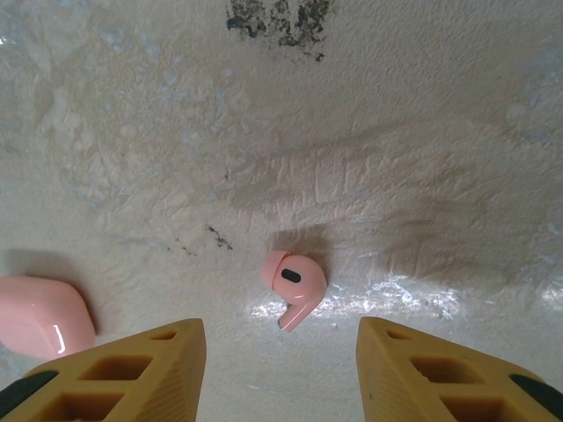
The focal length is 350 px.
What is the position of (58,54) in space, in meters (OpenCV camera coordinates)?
(-0.079, -0.055, 0.122)

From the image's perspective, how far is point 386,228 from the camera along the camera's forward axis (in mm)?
101

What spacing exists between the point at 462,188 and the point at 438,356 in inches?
1.68

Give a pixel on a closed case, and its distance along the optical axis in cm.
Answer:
[40,317], 15.6 cm

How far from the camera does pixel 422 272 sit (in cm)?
10.2

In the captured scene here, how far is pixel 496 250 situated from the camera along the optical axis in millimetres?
92

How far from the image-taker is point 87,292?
0.17 meters

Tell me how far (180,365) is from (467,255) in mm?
79

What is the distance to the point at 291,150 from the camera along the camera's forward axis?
0.10 m

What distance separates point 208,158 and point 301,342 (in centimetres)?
7.5

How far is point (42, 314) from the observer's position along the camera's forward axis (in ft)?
0.51

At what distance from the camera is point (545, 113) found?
0.253 feet

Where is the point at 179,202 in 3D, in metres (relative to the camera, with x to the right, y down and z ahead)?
(-0.036, -0.002, 0.126)

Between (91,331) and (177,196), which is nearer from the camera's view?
(177,196)

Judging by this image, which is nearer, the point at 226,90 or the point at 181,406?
the point at 181,406

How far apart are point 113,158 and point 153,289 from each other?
0.06 metres

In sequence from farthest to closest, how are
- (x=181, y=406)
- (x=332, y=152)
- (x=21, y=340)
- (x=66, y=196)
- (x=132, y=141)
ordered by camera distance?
(x=21, y=340), (x=66, y=196), (x=132, y=141), (x=332, y=152), (x=181, y=406)

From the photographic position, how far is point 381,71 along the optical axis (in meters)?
0.09
